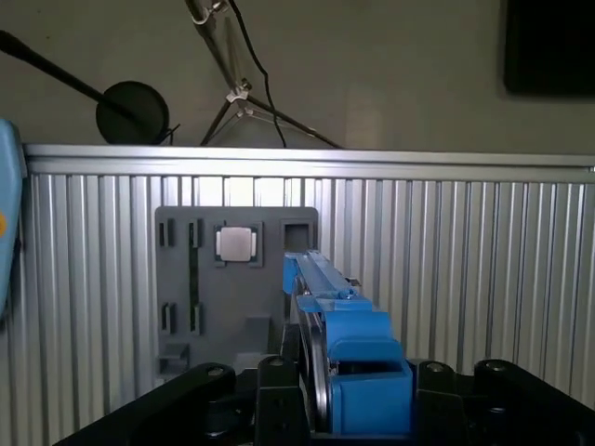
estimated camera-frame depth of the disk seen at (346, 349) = 10.2 cm
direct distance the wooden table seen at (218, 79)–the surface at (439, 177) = wooden table not visible
